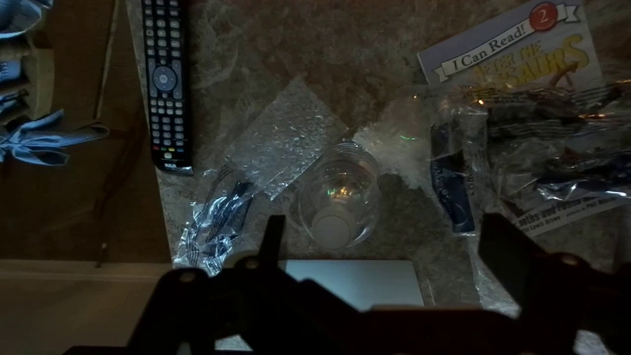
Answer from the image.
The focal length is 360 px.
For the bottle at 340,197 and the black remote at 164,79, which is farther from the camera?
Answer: The black remote
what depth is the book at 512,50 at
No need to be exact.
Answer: 14 in
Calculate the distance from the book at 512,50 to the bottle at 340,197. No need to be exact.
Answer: 10 in
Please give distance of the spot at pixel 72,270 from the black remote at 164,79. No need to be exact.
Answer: 46 in
